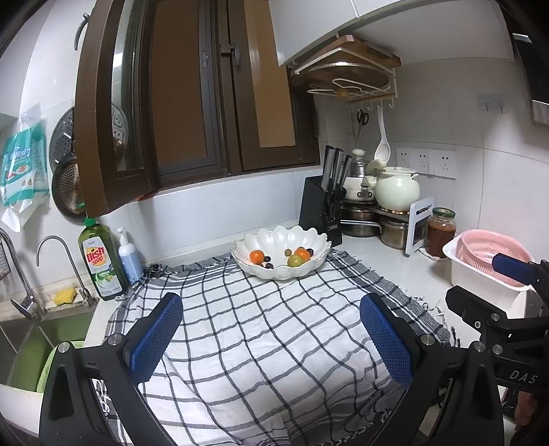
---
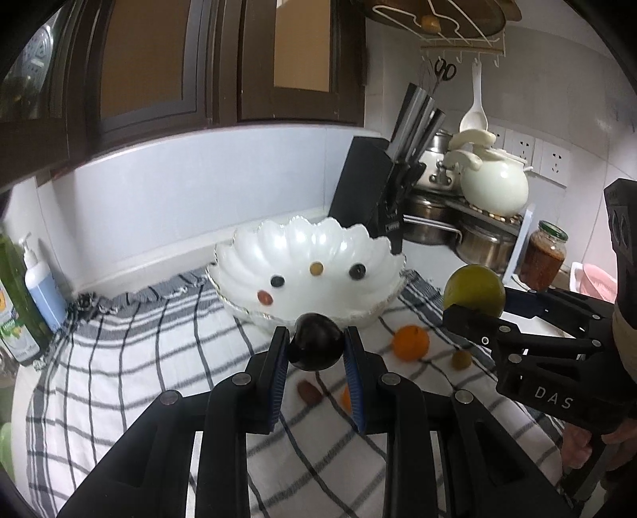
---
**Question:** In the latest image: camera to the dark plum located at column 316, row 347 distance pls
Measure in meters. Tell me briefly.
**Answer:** Around 0.109 metres.

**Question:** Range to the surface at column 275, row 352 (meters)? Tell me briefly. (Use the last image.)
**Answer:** About 0.094 metres from the camera.

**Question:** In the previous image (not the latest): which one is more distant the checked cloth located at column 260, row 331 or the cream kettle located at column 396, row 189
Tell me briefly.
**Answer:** I think the cream kettle.

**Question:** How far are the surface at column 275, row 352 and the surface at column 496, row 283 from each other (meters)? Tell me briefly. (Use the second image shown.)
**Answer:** Straight line: 0.149 metres.

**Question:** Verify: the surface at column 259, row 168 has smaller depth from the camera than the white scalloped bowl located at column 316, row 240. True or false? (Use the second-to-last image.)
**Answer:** False.

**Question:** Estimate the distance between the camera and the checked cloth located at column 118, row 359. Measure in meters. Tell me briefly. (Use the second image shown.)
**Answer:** Maybe 0.240 metres.

